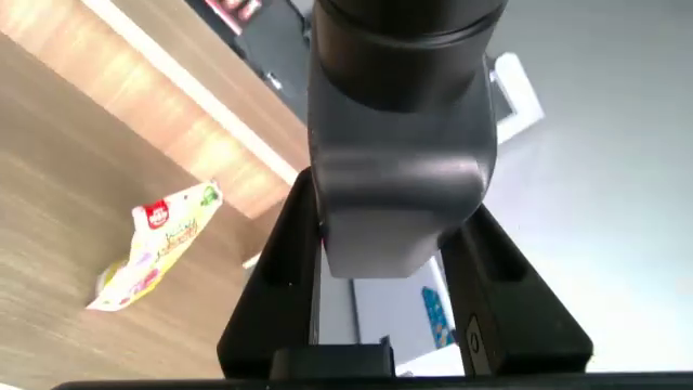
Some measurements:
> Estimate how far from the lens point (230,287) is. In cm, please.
72.4 cm
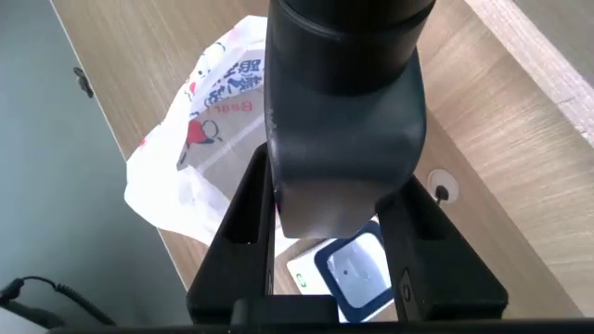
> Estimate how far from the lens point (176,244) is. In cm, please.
34.0 cm
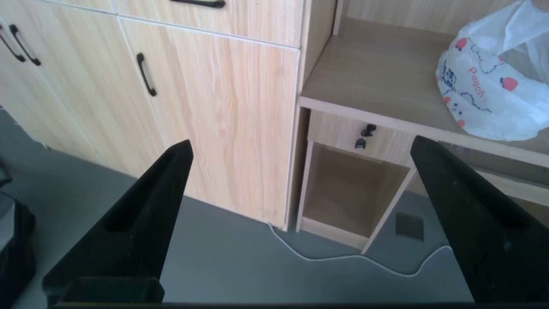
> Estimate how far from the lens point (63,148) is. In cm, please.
121.0 cm
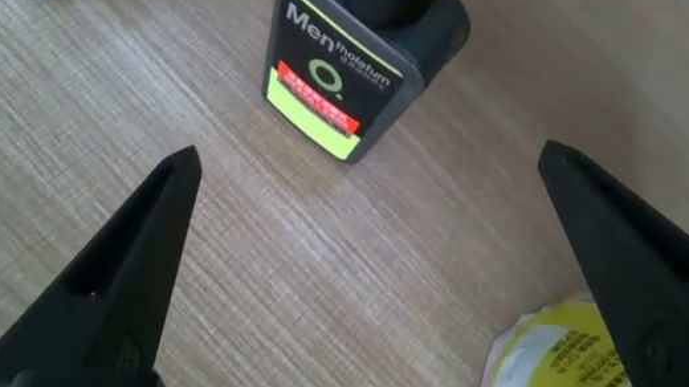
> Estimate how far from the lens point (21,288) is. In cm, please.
18.2 cm
